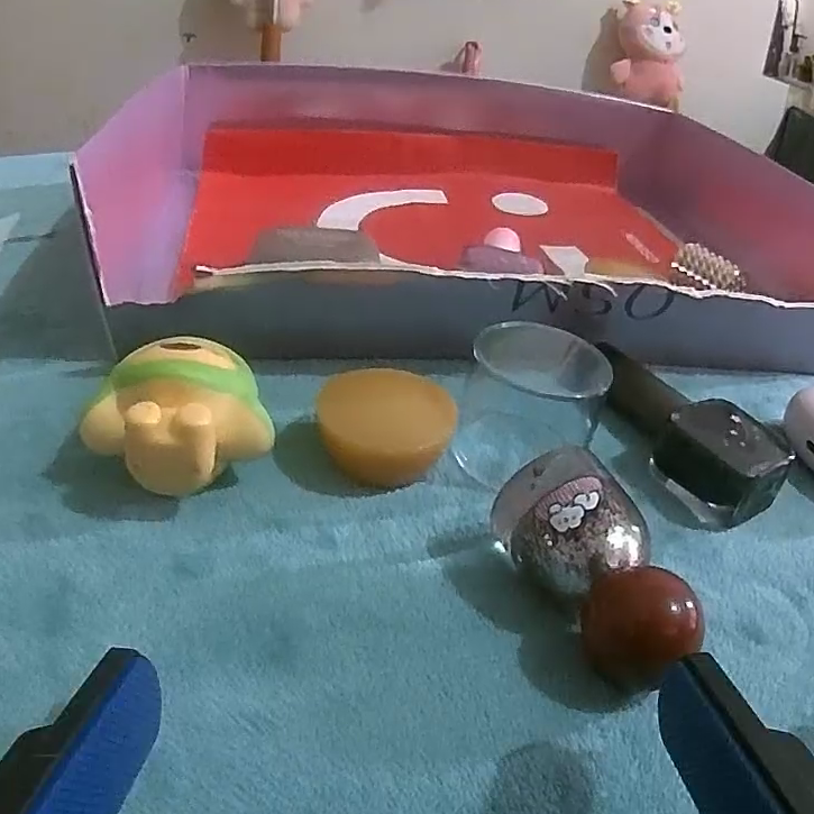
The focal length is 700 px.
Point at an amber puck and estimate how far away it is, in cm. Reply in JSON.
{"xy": [386, 429], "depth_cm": 17.6}
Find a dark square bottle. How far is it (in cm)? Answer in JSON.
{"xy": [715, 448], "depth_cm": 18.1}
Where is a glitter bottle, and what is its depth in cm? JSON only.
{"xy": [569, 532], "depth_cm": 14.3}
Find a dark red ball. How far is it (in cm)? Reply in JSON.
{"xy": [639, 628], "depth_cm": 13.0}
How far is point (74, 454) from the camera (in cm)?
17.8
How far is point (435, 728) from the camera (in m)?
0.129
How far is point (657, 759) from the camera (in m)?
0.127
